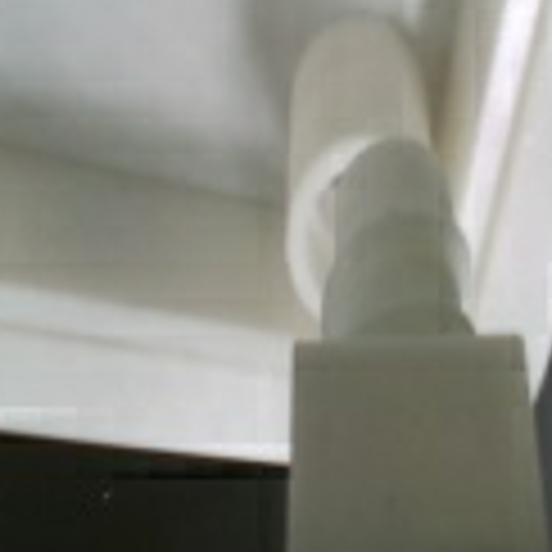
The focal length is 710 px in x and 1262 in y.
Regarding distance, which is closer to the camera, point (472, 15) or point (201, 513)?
point (472, 15)

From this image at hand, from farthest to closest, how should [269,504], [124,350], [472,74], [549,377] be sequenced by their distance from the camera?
[269,504] > [549,377] > [124,350] > [472,74]

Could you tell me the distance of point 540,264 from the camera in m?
0.148

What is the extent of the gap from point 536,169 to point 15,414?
0.119 m

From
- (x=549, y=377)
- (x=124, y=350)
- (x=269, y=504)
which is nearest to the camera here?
(x=124, y=350)

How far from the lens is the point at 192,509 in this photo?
0.772 ft

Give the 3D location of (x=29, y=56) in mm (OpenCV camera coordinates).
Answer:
(-52, -26, 162)

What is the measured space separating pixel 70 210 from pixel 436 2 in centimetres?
8.4

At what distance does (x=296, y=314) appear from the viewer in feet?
0.530

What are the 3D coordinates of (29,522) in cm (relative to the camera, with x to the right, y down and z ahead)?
(-7.8, 4.4, 23.9)

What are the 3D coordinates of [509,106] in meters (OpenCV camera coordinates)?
(0.044, -0.018, 0.133)

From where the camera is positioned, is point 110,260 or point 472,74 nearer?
point 472,74

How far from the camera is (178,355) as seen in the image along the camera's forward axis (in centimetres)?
16.2

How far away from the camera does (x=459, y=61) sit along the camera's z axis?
0.150 meters

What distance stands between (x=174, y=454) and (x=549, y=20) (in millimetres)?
139

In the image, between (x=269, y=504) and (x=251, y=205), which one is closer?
(x=251, y=205)

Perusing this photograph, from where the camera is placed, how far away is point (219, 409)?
169 mm

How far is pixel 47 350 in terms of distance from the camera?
0.163 m

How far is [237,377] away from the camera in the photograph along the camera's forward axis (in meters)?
0.164

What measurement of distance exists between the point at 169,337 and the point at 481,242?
6.8 cm

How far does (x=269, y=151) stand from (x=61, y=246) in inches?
1.82

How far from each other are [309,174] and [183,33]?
0.036 meters

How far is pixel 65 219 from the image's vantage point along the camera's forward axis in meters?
0.165
